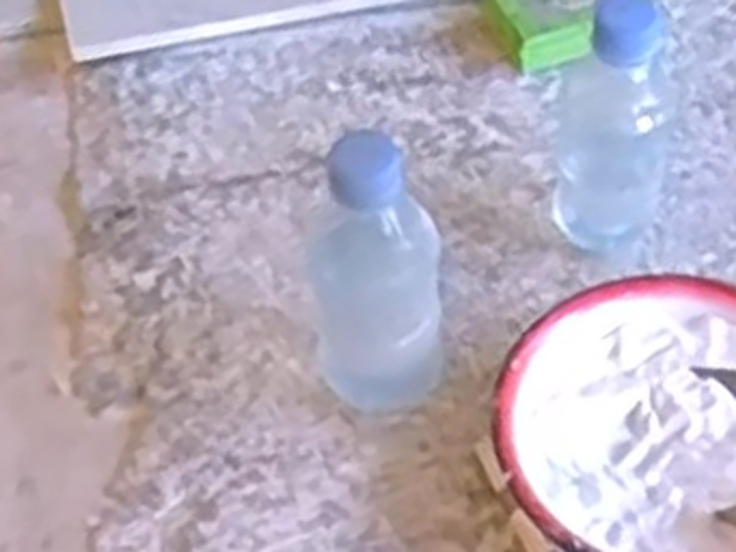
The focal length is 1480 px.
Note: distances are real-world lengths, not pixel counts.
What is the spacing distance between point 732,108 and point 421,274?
309mm

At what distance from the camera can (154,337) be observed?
2.625 ft

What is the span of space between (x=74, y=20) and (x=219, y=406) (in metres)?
0.31

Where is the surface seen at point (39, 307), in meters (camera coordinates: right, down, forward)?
(-0.178, 0.017, 0.822)

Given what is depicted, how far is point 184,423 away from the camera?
76.4 centimetres

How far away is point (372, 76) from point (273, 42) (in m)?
0.07

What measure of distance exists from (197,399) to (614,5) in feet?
0.96

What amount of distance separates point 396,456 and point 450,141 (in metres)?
0.23

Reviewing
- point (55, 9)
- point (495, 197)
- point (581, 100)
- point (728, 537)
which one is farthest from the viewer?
point (55, 9)

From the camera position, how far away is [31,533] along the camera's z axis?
0.73 metres

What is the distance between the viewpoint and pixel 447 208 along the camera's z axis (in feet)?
2.81

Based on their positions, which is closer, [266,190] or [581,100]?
[581,100]

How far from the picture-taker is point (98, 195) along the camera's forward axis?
0.88 metres

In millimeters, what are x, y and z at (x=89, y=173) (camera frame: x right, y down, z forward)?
(-164, -61, 887)

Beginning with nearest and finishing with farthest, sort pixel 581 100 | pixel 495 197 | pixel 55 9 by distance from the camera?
pixel 581 100, pixel 495 197, pixel 55 9

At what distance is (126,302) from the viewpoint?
815mm

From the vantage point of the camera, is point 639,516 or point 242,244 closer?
point 639,516

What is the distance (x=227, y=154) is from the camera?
887mm

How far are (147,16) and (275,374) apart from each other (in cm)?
28.8

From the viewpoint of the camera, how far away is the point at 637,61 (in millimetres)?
725

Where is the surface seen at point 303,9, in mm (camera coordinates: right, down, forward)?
(-41, -170, 945)

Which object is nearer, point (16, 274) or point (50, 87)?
point (16, 274)

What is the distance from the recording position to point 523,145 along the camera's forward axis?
0.88m
